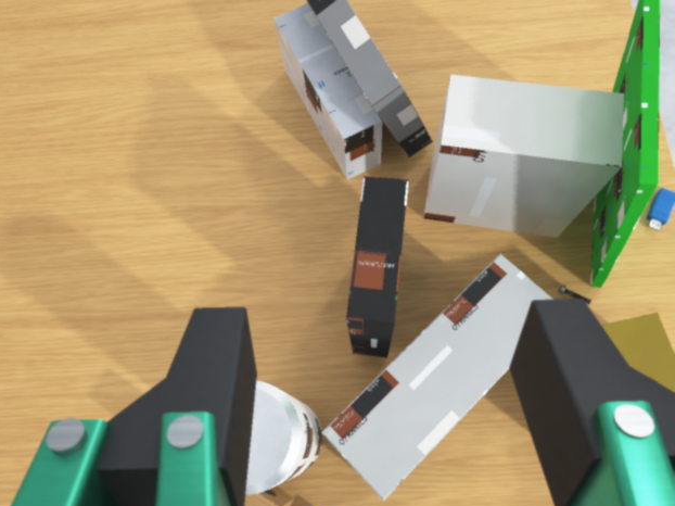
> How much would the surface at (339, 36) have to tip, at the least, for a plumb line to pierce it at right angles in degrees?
19°
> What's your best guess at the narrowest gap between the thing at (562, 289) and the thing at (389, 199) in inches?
4.7 inches
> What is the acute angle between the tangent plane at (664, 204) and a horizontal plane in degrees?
0°
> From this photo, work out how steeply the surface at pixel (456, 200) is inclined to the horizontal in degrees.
90°
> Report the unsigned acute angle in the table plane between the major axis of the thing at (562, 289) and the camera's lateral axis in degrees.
28°
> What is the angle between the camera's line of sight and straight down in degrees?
19°
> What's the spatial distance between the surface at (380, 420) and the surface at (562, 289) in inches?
7.1 inches
